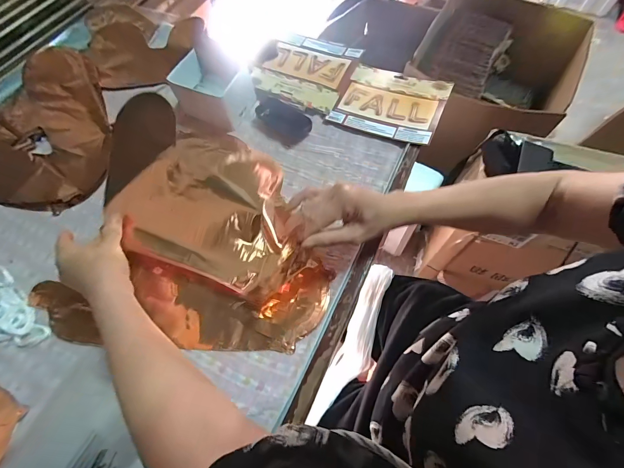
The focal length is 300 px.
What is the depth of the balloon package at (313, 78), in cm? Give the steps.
Edge pixels: (263, 47), (349, 82)
Actual size: about 18.4 cm
Size in the image = sqrt((349 - 263)^2 + (82 - 47)^2) = 93 px
Depth = focal length * actual size / size in the image = 300 * 18.4 / 93 = 59.4 cm
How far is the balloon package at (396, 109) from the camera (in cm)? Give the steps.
Edge pixels: (325, 118), (452, 84)
Actual size: about 24.2 cm
Size in the image = sqrt((452 - 325)^2 + (118 - 84)^2) = 131 px
Depth = focal length * actual size / size in the image = 300 * 24.2 / 131 = 55.4 cm
